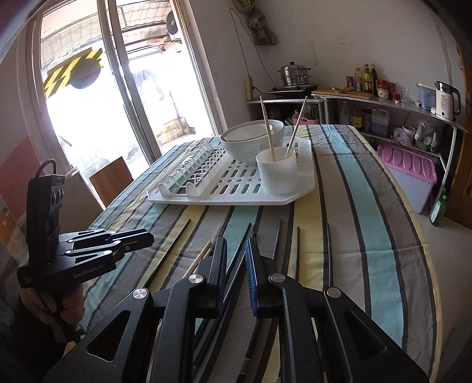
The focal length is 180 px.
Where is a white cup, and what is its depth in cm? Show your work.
Pixel: (279, 176)
Edge pixels: (259, 175), (296, 166)
Apparent span = sqrt((296 - 259)^2 + (175 - 166)^2) = 38 px
Physical span: about 6.3 cm
Depth = focal length * physical span / apparent span = 180 * 6.3 / 38 = 29.8 cm
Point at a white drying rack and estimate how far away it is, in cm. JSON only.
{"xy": [209, 176], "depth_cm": 40.9}
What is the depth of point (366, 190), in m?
0.27
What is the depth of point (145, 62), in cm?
221.4
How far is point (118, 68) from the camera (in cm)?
83.9
